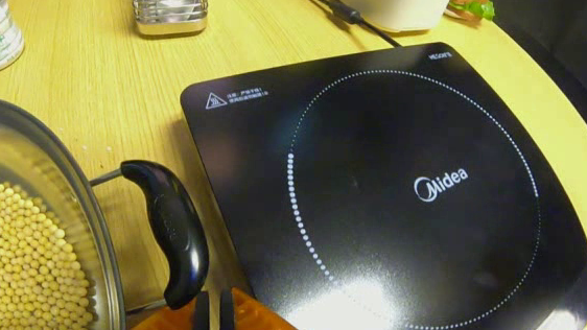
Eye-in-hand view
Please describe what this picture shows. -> A black Midea cooktop sits on a light wooden table beside a metal pot holding round, pale yellow beans, with orange gripper tips at the bottom edge.
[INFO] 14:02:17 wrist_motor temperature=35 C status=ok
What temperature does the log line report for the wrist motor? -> 35 °C
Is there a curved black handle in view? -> Yes, there is a curved black handle on the left side.
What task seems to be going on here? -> Handling a pot of beans
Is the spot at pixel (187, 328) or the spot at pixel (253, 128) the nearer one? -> the spot at pixel (187, 328)
